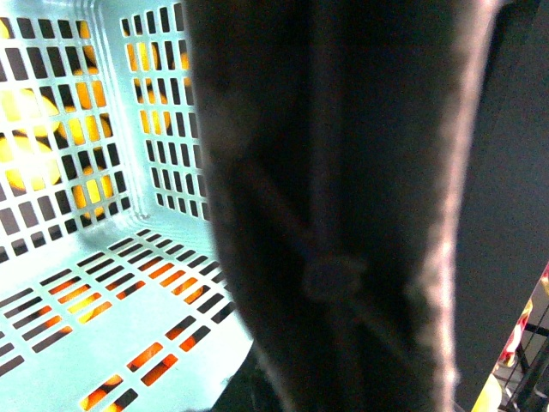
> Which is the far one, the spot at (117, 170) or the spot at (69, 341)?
The spot at (117, 170) is further away.
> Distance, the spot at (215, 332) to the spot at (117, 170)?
approx 188 millimetres
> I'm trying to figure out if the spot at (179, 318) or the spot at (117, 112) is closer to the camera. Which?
That would be the spot at (179, 318).
